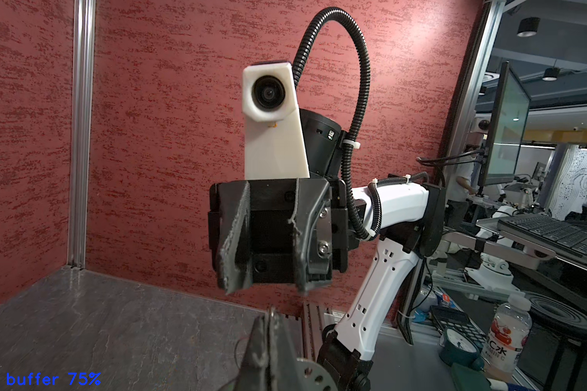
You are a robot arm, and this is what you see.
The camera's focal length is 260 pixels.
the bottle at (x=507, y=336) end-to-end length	8in
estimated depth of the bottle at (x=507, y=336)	25in
